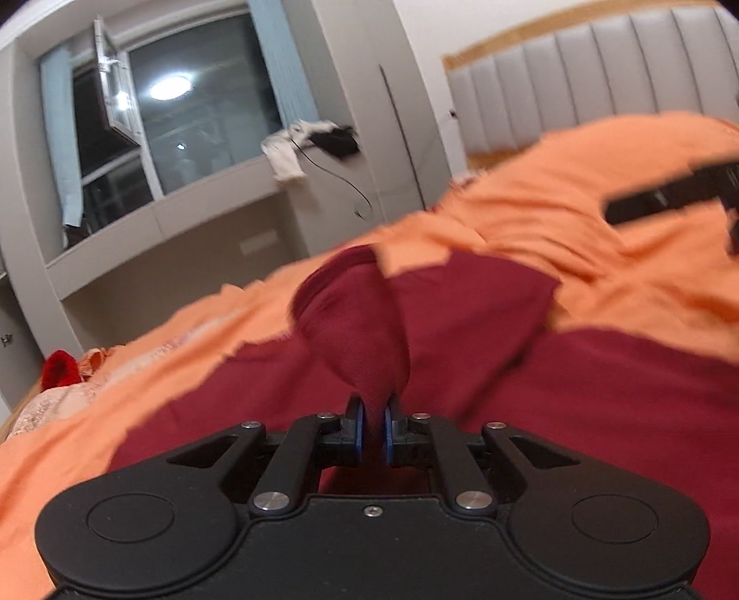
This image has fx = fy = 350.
### Which is closer: the spot at pixel column 589, row 195, the padded grey headboard near column 590, row 74?
The spot at pixel column 589, row 195.

### Which is closer: the spot at pixel column 303, row 393, the spot at pixel column 239, row 112?
The spot at pixel column 303, row 393.

### Which is closer: the spot at pixel column 276, row 113, the spot at pixel column 307, row 131?
The spot at pixel column 307, row 131.

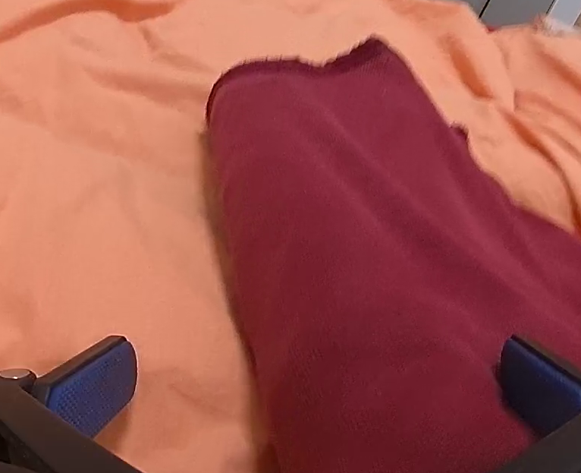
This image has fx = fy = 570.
### Which is closer: the spot at pixel column 145, row 90, the spot at pixel column 511, row 95?
The spot at pixel column 145, row 90.

### Which is closer: the spot at pixel column 82, row 339, the spot at pixel column 18, row 52?
The spot at pixel column 82, row 339.

### Which is closer: the spot at pixel column 115, row 93, the spot at pixel column 38, row 433?
The spot at pixel column 38, row 433.

